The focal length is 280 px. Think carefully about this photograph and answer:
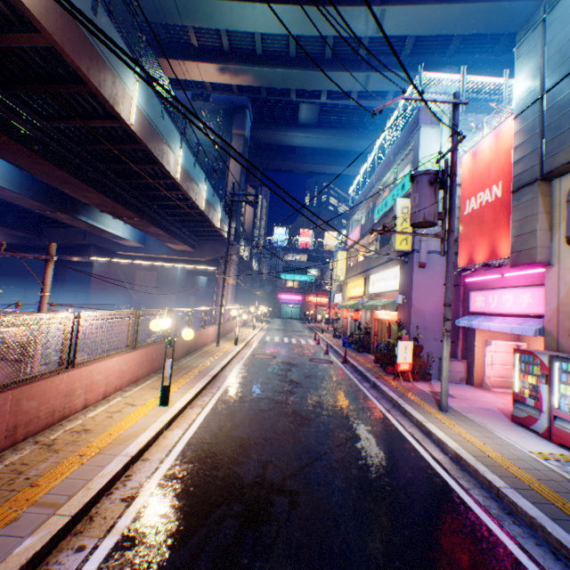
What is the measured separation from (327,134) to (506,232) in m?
31.9

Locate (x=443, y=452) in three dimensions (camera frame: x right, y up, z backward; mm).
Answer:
(3504, -3700, -6281)

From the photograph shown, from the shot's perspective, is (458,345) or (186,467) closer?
(186,467)

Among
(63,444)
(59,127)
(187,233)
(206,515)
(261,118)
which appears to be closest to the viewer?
(206,515)

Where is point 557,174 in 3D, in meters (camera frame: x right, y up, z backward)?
(7.62, 3.11, -7.98)

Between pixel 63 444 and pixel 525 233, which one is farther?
pixel 525 233

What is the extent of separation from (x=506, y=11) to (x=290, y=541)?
29.7 meters

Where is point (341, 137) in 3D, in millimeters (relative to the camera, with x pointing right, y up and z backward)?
(7212, 18797, -36344)

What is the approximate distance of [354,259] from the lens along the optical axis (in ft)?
89.2

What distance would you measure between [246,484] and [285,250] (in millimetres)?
60412

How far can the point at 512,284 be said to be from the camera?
1023 centimetres

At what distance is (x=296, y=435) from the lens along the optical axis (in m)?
6.61

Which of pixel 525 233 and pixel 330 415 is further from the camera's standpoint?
pixel 525 233

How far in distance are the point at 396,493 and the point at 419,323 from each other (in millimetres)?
9325

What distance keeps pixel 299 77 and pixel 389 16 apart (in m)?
8.33

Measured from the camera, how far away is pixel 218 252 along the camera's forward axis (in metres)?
30.9

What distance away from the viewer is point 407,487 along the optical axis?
16.2 ft

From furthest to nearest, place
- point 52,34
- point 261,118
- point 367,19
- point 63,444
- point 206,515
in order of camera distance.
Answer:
1. point 261,118
2. point 367,19
3. point 52,34
4. point 63,444
5. point 206,515

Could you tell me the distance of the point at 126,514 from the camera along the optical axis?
3.84 m

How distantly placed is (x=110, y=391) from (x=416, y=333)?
38.7 ft

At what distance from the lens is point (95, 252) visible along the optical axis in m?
32.3

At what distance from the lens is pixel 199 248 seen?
30938mm

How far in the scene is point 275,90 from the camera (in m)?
29.6
